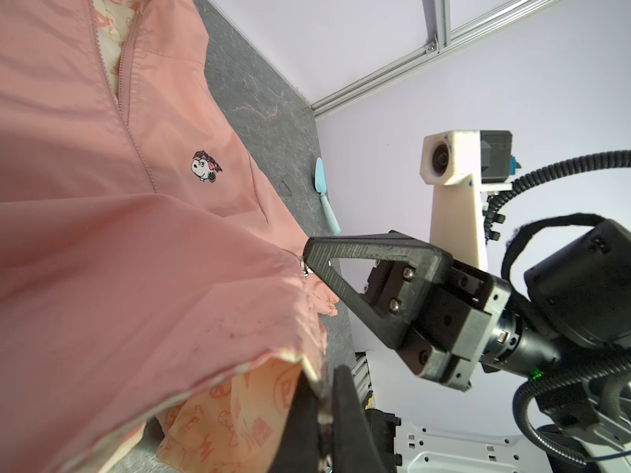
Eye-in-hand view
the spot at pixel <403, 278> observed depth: 5.4 inches.
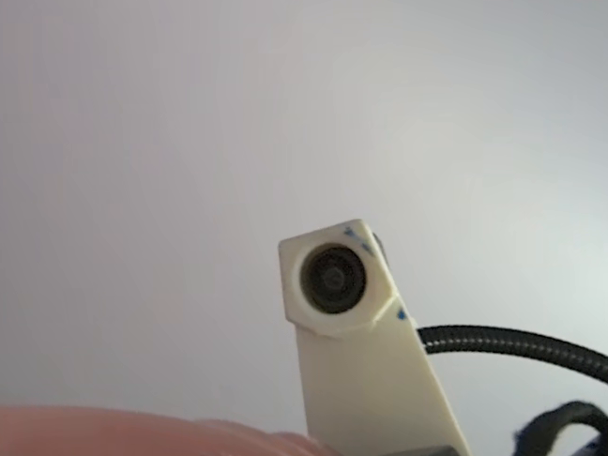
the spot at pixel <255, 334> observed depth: 29.0 inches.
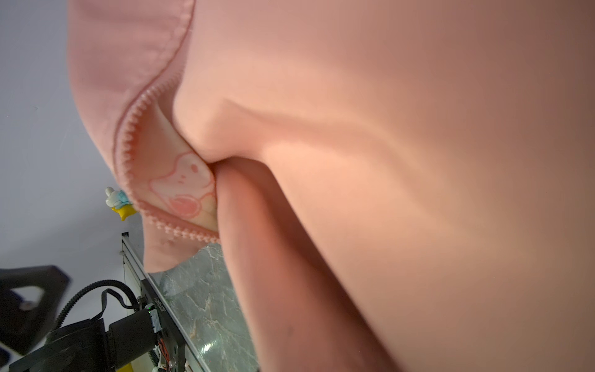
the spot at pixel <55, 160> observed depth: 17.7 inches.
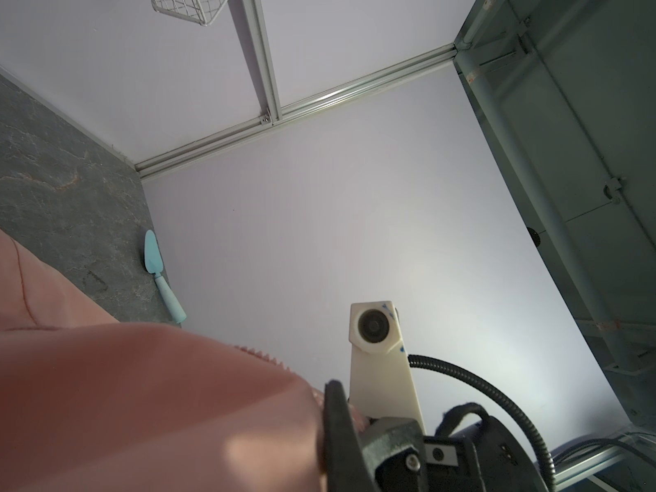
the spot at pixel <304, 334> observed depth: 27.9 inches.
